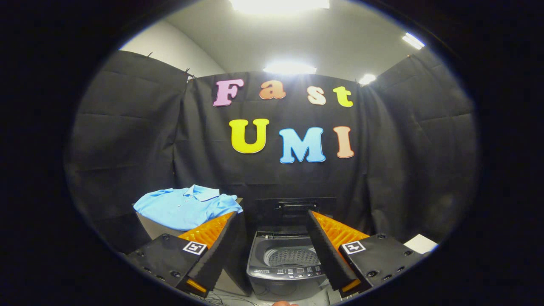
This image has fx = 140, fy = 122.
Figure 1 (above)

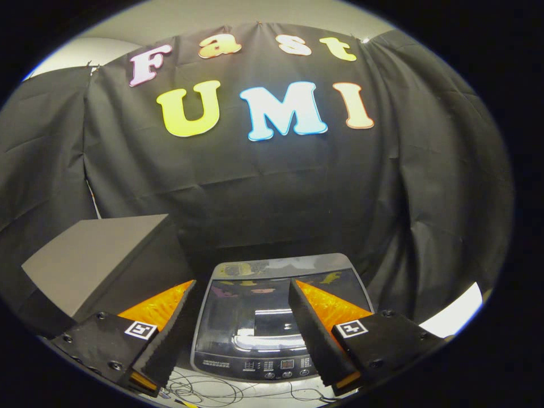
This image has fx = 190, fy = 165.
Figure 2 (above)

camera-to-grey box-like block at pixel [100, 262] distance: 16.7 centimetres
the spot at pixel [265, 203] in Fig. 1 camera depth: 55.9 centimetres
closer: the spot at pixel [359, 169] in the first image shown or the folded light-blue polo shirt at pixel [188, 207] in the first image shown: the folded light-blue polo shirt at pixel [188, 207] in the first image shown
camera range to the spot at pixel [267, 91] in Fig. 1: 112.4 centimetres
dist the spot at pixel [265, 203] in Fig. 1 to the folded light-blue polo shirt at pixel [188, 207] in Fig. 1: 31.7 centimetres
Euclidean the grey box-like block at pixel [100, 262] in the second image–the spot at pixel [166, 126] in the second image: 83.0 centimetres
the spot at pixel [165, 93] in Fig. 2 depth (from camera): 66.2 centimetres
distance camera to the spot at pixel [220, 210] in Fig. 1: 35.7 centimetres
